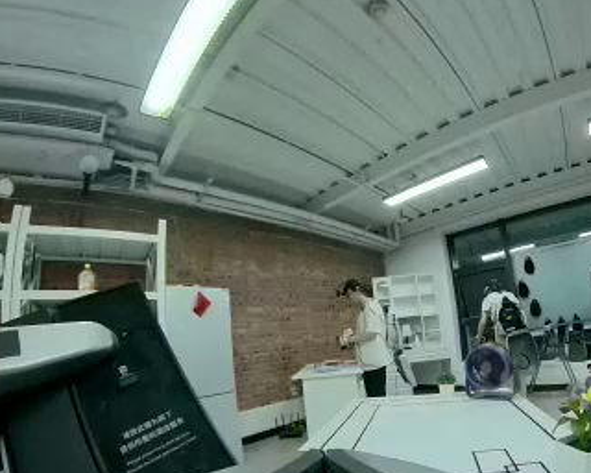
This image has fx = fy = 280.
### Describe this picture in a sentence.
It shows an indoor workspace with a brick wall, white shelves and tables, a purple fan, and two people standing in the background under a white ceiling with strip lights.

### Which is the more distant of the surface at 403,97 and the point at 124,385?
Probably the surface at 403,97.

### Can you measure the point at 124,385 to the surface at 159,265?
Close to 6.9 ft.

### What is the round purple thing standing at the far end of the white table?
It looks like a small fan.

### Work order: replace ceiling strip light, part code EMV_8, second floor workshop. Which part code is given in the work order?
The part code is EMV_8.

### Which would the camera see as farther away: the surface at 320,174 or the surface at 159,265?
The surface at 320,174, by depth.

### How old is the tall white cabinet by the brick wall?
The photo can't tell us how old it is.

